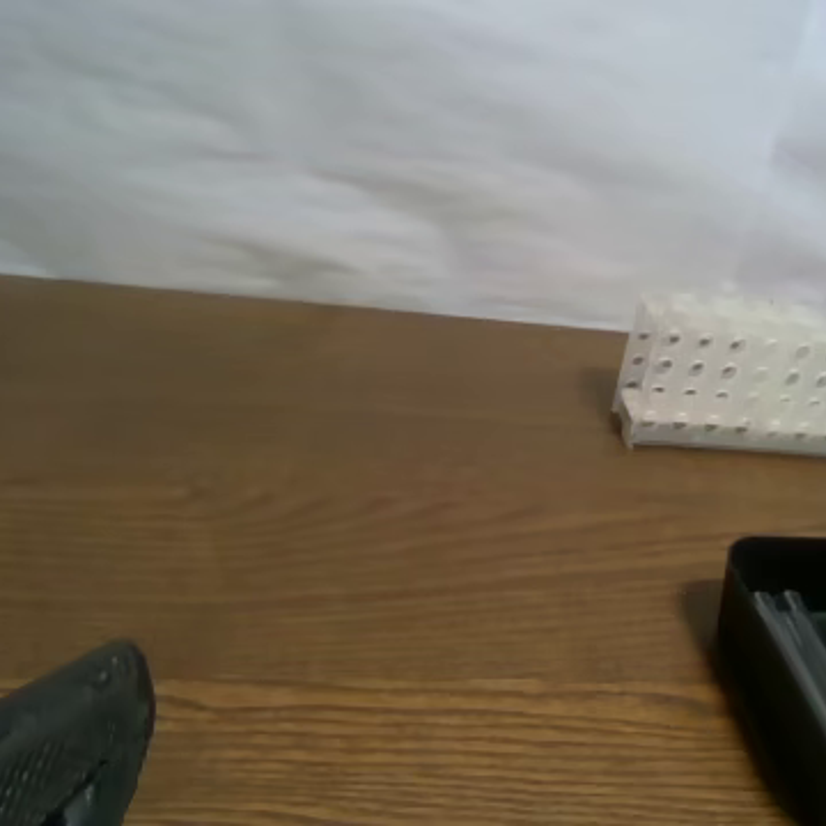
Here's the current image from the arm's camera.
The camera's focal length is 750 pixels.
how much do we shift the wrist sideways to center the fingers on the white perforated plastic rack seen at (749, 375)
Right by 13.4 cm
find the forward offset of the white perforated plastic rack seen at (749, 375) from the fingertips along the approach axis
38.6 cm
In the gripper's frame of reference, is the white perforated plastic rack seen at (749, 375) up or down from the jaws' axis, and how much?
Down by 12.1 cm
